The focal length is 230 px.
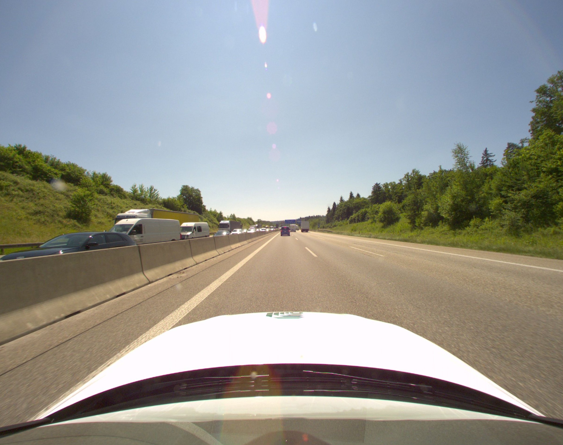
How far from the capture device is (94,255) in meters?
5.03

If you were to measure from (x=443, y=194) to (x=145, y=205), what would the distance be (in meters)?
61.3

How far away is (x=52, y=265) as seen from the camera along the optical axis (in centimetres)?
409

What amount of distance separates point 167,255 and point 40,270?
13.7 ft

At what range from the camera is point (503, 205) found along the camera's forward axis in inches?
734

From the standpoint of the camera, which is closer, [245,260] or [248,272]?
[248,272]

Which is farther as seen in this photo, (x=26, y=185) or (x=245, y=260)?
(x=26, y=185)

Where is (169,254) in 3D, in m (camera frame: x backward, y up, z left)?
(-8.14, -1.14, 4.04)

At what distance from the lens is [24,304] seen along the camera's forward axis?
11.7 ft

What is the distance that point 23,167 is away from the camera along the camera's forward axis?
1296 inches

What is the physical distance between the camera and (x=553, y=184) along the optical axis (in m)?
15.3

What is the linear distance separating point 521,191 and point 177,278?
74.8 feet

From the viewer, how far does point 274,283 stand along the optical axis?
20.3 ft

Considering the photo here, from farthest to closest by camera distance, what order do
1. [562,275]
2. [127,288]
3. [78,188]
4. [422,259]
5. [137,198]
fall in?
[137,198], [78,188], [422,259], [562,275], [127,288]

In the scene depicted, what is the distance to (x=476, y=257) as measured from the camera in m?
10.5

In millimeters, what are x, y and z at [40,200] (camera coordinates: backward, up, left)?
(-28776, 2687, 30689)

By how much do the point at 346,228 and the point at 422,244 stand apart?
44.6m

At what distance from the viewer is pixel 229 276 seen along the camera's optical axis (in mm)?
7177

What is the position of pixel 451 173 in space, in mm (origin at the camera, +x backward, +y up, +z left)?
(-23401, 4931, -17553)

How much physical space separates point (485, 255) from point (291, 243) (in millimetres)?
14636

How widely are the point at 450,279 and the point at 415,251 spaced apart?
818 cm

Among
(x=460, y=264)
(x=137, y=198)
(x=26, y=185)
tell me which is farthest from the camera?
(x=137, y=198)

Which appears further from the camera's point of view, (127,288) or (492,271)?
(492,271)
